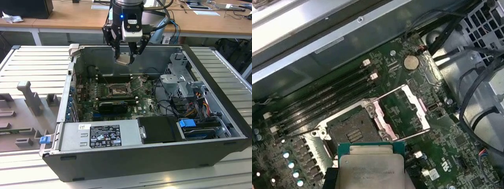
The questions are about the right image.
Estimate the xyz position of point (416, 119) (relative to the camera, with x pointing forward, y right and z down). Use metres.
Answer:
(0.324, 0.051, 0.033)

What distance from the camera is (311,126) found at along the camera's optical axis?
1.028ft

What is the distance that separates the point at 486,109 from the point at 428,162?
11.1cm

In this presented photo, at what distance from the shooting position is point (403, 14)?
0.223 m

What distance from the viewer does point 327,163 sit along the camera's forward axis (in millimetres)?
312

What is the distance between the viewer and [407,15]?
0.239m

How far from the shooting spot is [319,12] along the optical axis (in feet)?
1.120

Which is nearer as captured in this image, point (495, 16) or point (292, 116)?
point (495, 16)

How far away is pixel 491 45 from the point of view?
0.303 m

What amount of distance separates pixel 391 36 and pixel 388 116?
10.8 cm

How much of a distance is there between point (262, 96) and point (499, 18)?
0.936 ft

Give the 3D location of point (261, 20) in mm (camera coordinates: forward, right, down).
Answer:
(337, -175, -111)

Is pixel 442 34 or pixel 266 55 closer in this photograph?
pixel 266 55

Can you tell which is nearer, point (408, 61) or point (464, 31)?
point (408, 61)

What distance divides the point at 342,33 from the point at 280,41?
0.153 feet

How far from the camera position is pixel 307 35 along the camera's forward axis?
17.1 cm

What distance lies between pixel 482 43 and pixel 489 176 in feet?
0.577

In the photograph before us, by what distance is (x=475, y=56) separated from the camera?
0.343m

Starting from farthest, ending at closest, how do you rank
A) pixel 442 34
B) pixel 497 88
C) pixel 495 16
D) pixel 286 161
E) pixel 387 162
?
pixel 442 34
pixel 286 161
pixel 495 16
pixel 497 88
pixel 387 162

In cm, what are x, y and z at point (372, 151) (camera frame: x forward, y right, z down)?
(16.2, -0.4, 3.9)

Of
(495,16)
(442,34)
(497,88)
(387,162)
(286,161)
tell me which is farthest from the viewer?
(442,34)

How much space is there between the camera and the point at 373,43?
0.299 m
